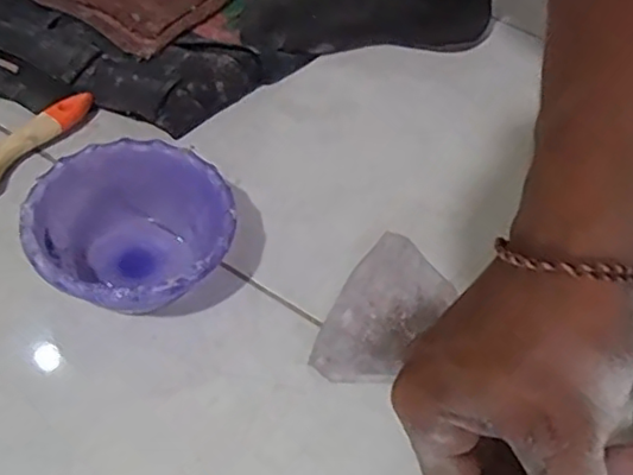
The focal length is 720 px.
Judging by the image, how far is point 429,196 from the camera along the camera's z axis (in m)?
0.551

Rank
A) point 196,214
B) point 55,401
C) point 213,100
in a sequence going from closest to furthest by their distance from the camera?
point 55,401 → point 196,214 → point 213,100

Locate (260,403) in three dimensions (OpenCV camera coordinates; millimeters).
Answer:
(-34, 100, 427)

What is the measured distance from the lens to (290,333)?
18.16 inches

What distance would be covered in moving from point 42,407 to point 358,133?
326mm

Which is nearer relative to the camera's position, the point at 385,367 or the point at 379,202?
the point at 385,367

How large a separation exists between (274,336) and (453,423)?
0.750 ft

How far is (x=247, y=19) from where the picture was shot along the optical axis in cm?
64.1

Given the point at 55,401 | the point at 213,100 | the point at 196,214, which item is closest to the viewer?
the point at 55,401

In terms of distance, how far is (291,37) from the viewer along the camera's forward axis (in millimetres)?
627

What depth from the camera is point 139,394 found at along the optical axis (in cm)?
42.1

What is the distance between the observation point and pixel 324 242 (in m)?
0.514

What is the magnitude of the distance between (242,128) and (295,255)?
140 mm

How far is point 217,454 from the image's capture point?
1.321ft

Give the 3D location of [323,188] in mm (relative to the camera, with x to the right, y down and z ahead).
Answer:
(5, -37, 547)

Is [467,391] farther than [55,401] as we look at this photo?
No

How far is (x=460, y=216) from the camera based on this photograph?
0.544 metres

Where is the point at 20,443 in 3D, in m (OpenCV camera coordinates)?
(-0.168, 0.117, 0.394)

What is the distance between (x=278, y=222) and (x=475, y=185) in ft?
0.522

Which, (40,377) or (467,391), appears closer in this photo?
(467,391)

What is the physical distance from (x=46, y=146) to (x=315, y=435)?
306mm

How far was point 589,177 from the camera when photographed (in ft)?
0.749

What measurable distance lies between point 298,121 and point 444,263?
0.176 metres
